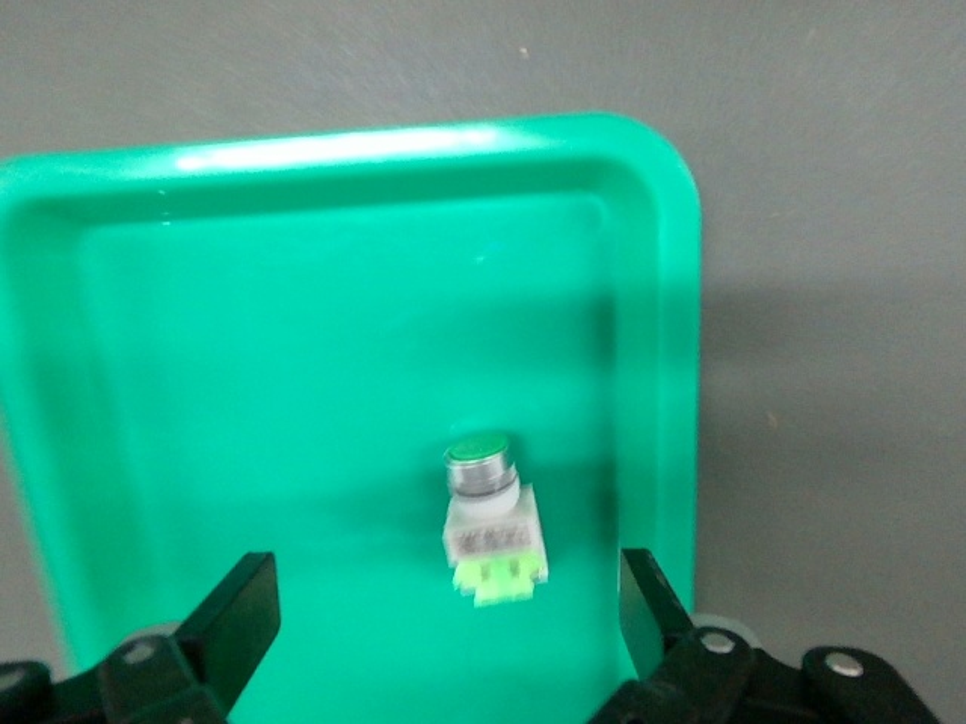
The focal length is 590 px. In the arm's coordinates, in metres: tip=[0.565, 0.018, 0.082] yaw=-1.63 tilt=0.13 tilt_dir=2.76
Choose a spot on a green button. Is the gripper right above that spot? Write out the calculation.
Green button: pixel (491, 518)
Spot straight below the gripper: (468, 488)
Error right in the image ≈ 0.009 m
Error up in the image ≈ -0.013 m
Image right, in the arm's axes = (cos(yaw), sin(yaw)) = (cos(-1.63), sin(-1.63)) = (-0.059, -0.998)
Image up, in the arm's axes = (-sin(yaw), cos(yaw)) = (0.998, -0.059)
Move = error right × image right + error up × image up = 0.009 × (-0.059, -0.998) + (-0.013) × (0.998, -0.059) = (-0.014, -0.008) m
New position = tip + move = (0.565, 0.018) + (-0.014, -0.008) = (0.551, 0.010) m
Distance to move = √((-0.014)² + (-0.008)²) = 0.016 m
Lined up (within 0.02 m)? 0.016 < 0.02, so yes
